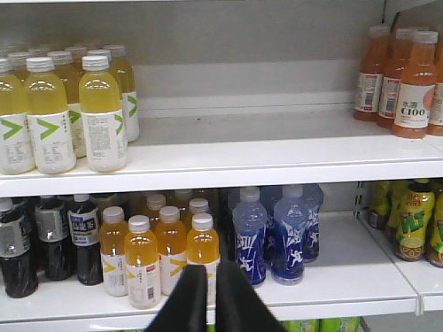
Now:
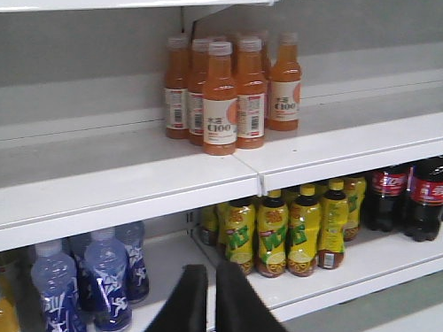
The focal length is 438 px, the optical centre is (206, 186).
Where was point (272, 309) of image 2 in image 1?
[437, 295]
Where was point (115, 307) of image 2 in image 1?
[293, 258]
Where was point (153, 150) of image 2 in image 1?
[342, 128]
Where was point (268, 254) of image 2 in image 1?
[441, 243]
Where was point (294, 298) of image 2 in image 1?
out of view
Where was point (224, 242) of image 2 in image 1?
[395, 225]
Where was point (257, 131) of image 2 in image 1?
out of view
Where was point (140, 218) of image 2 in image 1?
[332, 180]
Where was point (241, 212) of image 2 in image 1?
[420, 197]
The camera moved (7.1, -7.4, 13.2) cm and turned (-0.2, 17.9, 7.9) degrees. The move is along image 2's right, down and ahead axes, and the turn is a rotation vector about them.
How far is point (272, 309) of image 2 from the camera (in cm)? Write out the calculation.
In image 1: (437, 295)
Lens distortion: small
Corrected for the turn = (437, 295) rotated by (0.2, -17.9, -7.9) degrees = (294, 261)
Shift in y = 261 - 309 = -48 px
Pixels from centre = 261 - 186 = 75 px
Depth = (focal length * move down - pixels from centre * move ahead) / shift = (438 * (-7.4) - 75 * 13.2) / (-48) = (-3241.2 - 990) / (-48) = -4231.2 / (-48) = 88.1 cm
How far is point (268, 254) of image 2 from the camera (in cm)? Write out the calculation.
In image 1: (441, 243)
Lens distortion: small
Corrected for the turn = (441, 243) rotated by (0.2, -17.9, -7.9) degrees = (291, 215)
Shift in y = 215 - 254 = -39 px
Pixels from centre = 215 - 186 = 29 px
Depth = (focal length * move down - pixels from centre * move ahead) / shift = (438 * (-7.4) - 29 * 13.2) / (-39) = (-3241.2 - 382.8) / (-39) = -3624 / (-39) = 92.9 cm
